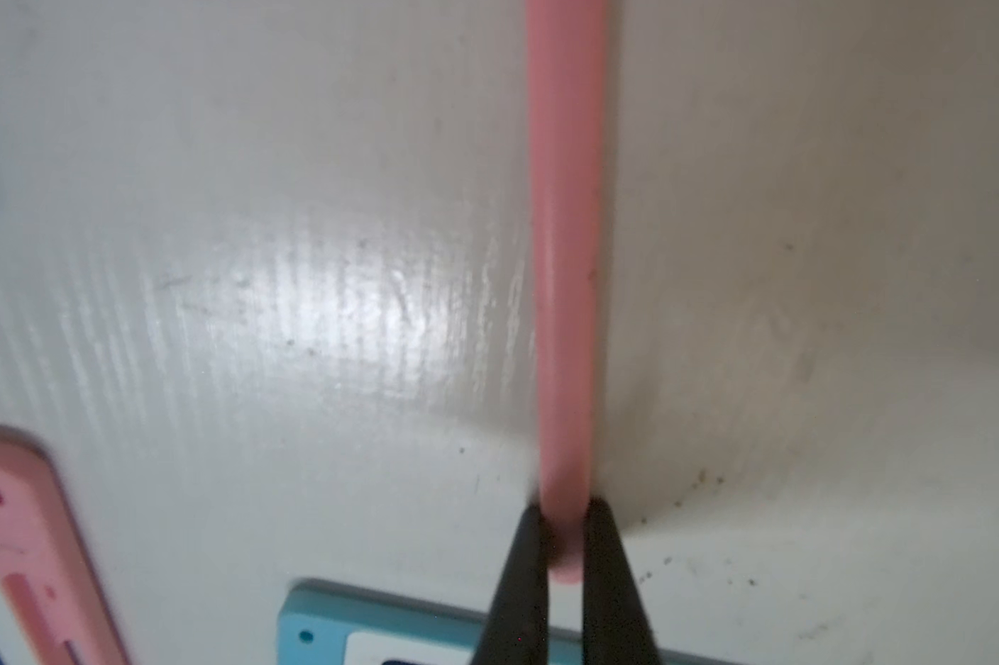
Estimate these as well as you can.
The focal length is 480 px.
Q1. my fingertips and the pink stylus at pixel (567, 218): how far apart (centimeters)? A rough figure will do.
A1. ~6 cm

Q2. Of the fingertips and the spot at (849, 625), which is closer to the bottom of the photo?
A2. the spot at (849, 625)

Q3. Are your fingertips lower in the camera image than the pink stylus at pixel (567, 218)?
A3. yes

